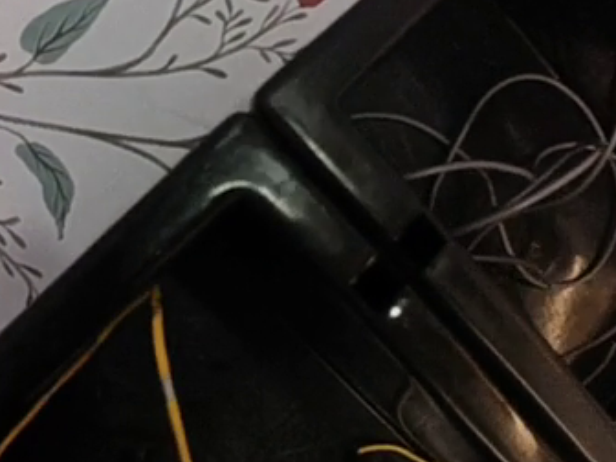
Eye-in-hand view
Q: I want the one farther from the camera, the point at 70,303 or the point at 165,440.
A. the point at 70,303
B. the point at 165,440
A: B
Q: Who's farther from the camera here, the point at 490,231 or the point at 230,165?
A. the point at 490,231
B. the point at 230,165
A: A
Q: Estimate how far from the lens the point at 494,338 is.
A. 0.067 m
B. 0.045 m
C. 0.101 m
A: C
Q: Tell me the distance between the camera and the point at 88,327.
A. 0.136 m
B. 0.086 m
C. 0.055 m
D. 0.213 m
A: B
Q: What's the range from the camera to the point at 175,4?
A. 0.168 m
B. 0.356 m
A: A
